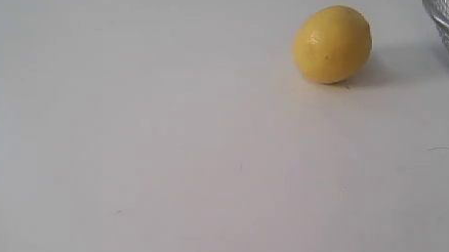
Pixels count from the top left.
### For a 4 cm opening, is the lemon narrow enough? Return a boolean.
False

